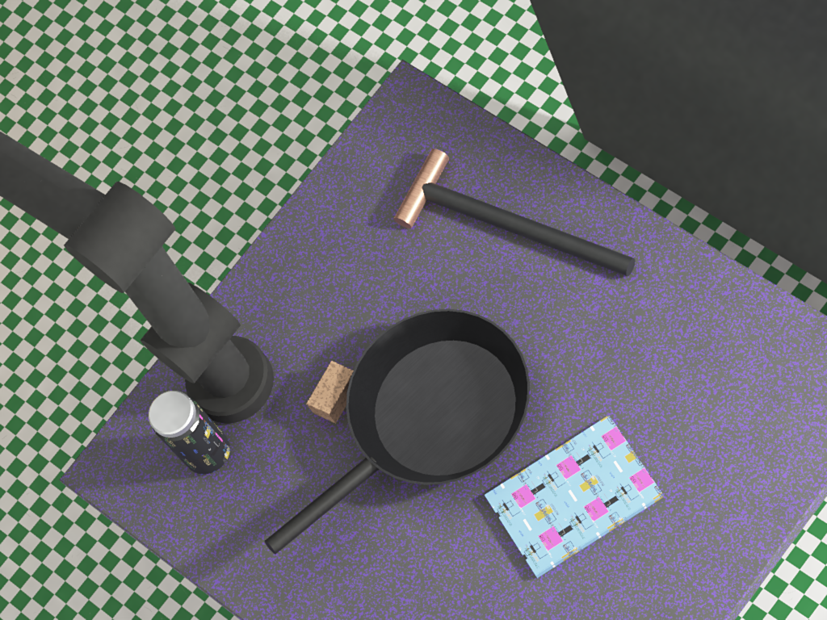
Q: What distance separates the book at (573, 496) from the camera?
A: roughly 9.9ft
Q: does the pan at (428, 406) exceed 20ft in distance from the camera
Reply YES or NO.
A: NO
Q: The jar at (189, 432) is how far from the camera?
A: roughly 10.0ft
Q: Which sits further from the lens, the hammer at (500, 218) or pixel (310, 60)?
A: pixel (310, 60)
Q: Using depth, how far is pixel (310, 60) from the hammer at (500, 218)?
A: roughly 3.5ft
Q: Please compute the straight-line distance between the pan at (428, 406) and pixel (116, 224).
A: roughly 1.9ft
